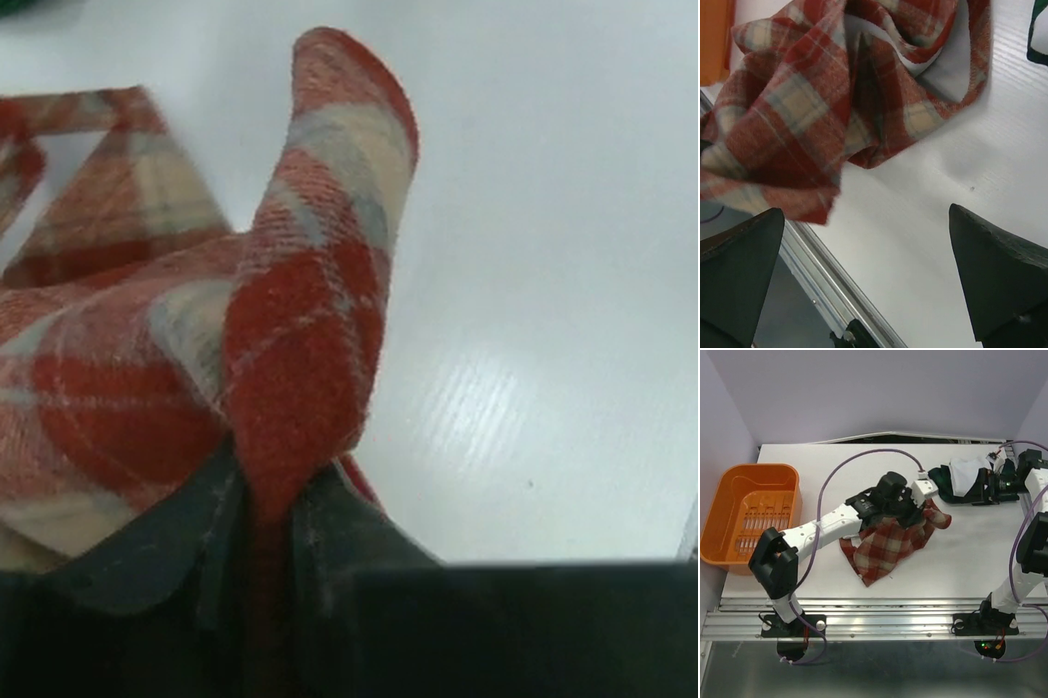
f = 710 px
find the forward offset of the red skirt at (x=97, y=390) from the fingertips along the approach axis
(A) 0.9 in
(B) 0.5 in
Answer: A
Is the target, the red skirt at (x=97, y=390), left or right of where the fingers are?
(A) right
(B) left
Answer: B
